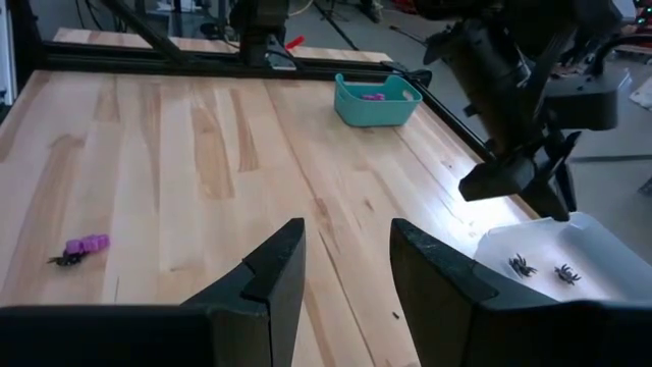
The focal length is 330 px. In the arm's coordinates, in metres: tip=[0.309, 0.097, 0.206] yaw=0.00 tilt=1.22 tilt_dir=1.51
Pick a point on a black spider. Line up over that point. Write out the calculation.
Black spider: pixel (68, 259)
Where the gripper would land: below the image
Offset right in the image ~ -0.217 m
Offset up in the image ~ 0.113 m
Image right, in the arm's axes = (cos(yaw), sin(yaw)) = (cos(0.00), sin(0.00)) = (1.000, 0.000)
Image up, in the arm's axes = (-sin(yaw), cos(yaw)) = (0.000, 1.000)
Move = offset right * image right + offset up * image up = -0.217 * (1.000, 0.000) + 0.113 * (0.000, 1.000) = (-0.217, 0.113) m
New position = tip + move = (0.309, 0.097) + (-0.217, 0.113) = (0.092, 0.210) m
Length of the move = sqrt((-0.217)**2 + 0.113**2) = 0.245 m
Already lined up (within 0.02 m)? 0.245 >= 0.02, so no
